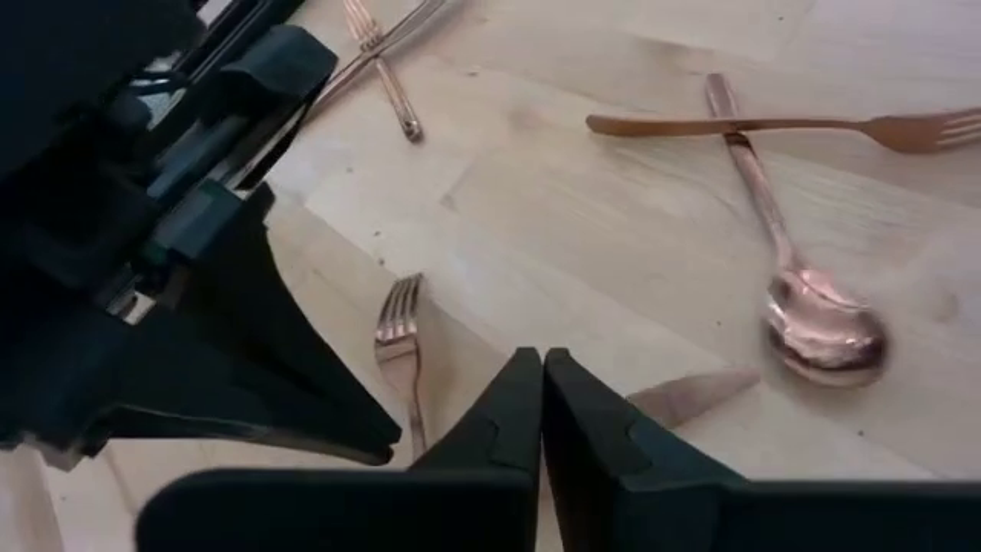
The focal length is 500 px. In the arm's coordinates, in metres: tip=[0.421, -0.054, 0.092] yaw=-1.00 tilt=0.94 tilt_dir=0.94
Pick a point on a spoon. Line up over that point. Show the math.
Spoon: at (825, 330)
Where the gripper would land: (637, 440)
Gap right in the picture ≈ 0.071 m
Gap up in the picture ≈ 0.033 m
Picture right, in the arm's axes = (cos(yaw), sin(yaw)) = (cos(-1.00), sin(-1.00)) = (0.540, -0.841)
Picture up, in the arm's axes = (-sin(yaw), cos(yaw)) = (0.841, 0.540)
Move = gap right * picture right + gap up * picture up = 0.071 * (0.540, -0.841) + 0.033 * (0.841, 0.540) = (0.066, -0.042) m
New position = tip + move = (0.421, -0.054) + (0.066, -0.042) = (0.487, -0.096) m
Distance to move = sqrt(0.066^2 + (-0.042)^2) = 0.078 m
Already lined up (within 0.02 m)? 0.078 >= 0.02, so no
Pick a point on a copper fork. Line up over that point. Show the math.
Copper fork: at (941, 131)
Where the gripper would land: (637, 440)
Gap right in the picture ≈ 0.132 m
Gap up in the picture ≈ 0.107 m
Picture right, in the arm's axes = (cos(yaw), sin(yaw)) = (cos(-1.00), sin(-1.00)) = (0.540, -0.841)
Picture up, in the arm's axes = (-sin(yaw), cos(yaw)) = (0.841, 0.540)
Move = gap right * picture right + gap up * picture up = 0.132 * (0.540, -0.841) + 0.107 * (0.841, 0.540) = (0.161, -0.053) m
New position = tip + move = (0.421, -0.054) + (0.161, -0.053) = (0.582, -0.107) m
Distance to move = sqrt(0.161^2 + (-0.053)^2) = 0.169 m
Already lined up (within 0.02 m)? 0.169 >= 0.02, so no
